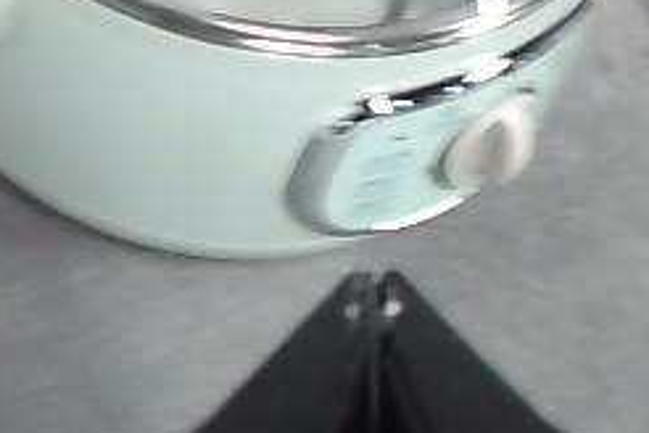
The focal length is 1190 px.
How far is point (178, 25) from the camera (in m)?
0.314
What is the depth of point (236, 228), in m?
0.384
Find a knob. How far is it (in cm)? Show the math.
Position in the image: (492, 149)
Edges: (455, 188), (537, 106)
Apparent size = sqrt((537 - 455)**2 + (188 - 106)**2) = 116 px
Actual size ~ 3.7 cm
Depth = focal length * actual size / apparent size = 1190 * 3.7 / 116 = 38.0 cm
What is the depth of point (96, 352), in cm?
39.9
